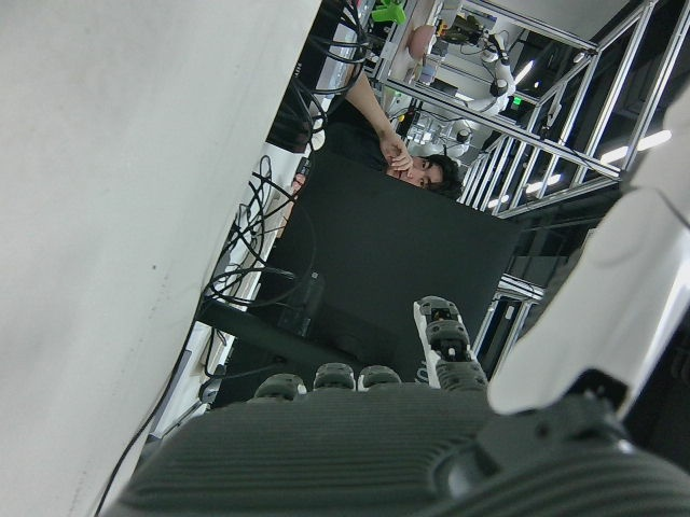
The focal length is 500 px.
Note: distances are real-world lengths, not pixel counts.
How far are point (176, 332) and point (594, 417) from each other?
0.489 metres

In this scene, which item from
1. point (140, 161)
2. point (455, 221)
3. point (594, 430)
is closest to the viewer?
point (594, 430)

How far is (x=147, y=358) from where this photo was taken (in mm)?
442

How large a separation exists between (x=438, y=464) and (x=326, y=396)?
25 mm

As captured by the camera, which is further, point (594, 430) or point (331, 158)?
point (331, 158)

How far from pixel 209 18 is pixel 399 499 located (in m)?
0.259

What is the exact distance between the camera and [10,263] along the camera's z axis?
0.634 ft

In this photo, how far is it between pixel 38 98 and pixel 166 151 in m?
0.104

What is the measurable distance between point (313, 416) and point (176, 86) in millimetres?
220

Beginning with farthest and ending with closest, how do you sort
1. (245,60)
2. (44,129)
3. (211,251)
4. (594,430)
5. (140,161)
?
(211,251), (245,60), (140,161), (44,129), (594,430)

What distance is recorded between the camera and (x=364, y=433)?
0.272 ft

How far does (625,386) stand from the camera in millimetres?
72

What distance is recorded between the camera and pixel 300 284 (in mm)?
716

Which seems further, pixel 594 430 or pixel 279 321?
pixel 279 321

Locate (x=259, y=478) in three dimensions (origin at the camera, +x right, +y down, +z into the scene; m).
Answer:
(-0.013, 0.033, 0.077)

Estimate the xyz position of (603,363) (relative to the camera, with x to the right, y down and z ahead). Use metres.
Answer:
(0.038, 0.015, 0.073)

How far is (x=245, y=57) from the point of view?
0.333 metres

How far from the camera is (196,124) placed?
0.301 meters

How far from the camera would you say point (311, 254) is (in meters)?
0.721

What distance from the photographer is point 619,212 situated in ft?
0.255

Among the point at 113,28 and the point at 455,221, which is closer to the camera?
the point at 113,28

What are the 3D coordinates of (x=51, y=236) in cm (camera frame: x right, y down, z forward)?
(-12.5, -1.1, 21.0)

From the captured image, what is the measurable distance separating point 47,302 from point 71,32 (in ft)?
0.397
